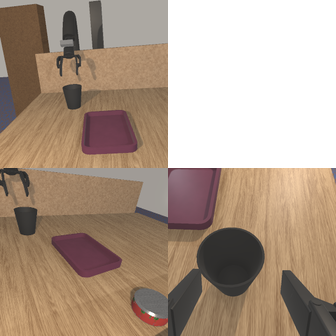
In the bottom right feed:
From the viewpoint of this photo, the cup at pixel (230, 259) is 11 inches away.
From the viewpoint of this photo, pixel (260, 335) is 10 inches away.
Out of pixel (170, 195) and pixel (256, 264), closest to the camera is pixel (256, 264).
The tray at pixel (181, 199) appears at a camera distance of 15 inches.
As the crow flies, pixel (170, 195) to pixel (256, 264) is 12 inches.
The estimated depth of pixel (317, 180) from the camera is 18 inches.
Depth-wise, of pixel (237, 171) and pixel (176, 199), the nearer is pixel (176, 199).
